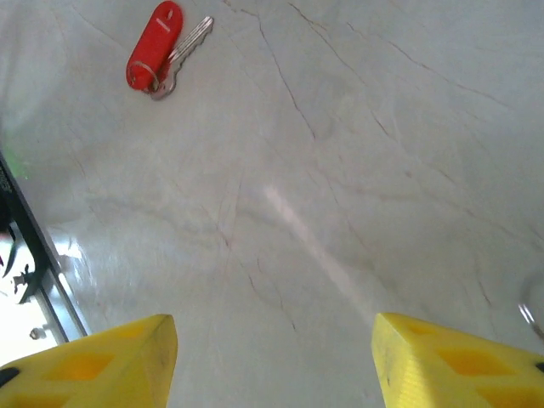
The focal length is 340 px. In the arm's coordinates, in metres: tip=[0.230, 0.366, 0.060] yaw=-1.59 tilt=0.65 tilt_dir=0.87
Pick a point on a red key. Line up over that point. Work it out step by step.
Red key: pixel (157, 40)
Where the gripper would land: (336, 283)
Error right in the picture ≈ -0.091 m
Error up in the picture ≈ 0.115 m
Picture right, in the arm's axes = (cos(yaw), sin(yaw)) = (cos(-1.59), sin(-1.59)) = (-0.019, -1.000)
Picture up, in the arm's axes = (-sin(yaw), cos(yaw)) = (1.000, -0.019)
Move = error right × picture right + error up × picture up = -0.091 × (-0.019, -1.000) + 0.115 × (1.000, -0.019) = (0.117, 0.089) m
Goal = tip + move = (0.230, 0.366) + (0.117, 0.089) = (0.347, 0.455) m
Distance to move = √(0.117² + 0.089²) = 0.147 m
Already lined up (within 0.02 m)? 0.147 ≥ 0.02, so no
